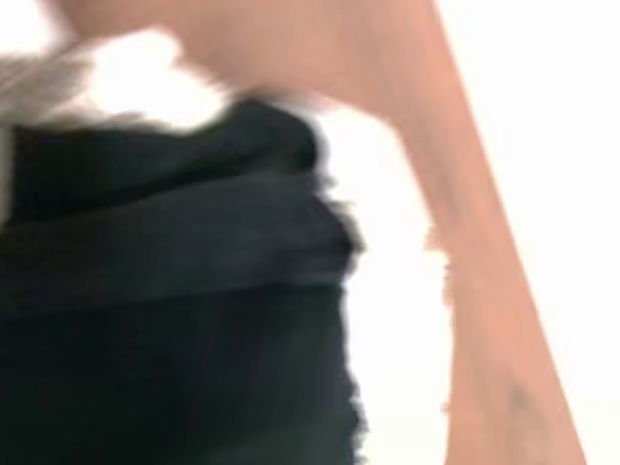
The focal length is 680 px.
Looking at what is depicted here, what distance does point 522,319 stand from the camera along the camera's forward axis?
1.911 feet

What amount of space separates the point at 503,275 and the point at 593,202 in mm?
98

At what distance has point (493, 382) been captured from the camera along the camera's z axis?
531mm

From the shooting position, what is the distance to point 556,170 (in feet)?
1.809

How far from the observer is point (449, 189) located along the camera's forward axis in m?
0.523

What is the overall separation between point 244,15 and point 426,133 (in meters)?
0.176

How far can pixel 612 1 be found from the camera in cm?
47.6

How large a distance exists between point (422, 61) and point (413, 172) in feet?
0.303

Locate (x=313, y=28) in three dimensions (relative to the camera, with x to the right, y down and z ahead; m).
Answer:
(0.004, -0.124, 0.433)

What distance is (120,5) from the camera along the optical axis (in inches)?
13.23

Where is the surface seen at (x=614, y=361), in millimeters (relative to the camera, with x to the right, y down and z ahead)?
(280, 118, 584)

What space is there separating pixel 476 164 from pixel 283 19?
0.219 m

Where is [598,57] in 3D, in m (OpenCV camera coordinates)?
(0.218, -0.134, 0.498)

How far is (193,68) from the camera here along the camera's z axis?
35.8 centimetres

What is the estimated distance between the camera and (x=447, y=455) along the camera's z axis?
0.470 metres

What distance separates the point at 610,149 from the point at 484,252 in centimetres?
13.1

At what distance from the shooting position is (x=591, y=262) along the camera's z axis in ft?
1.845
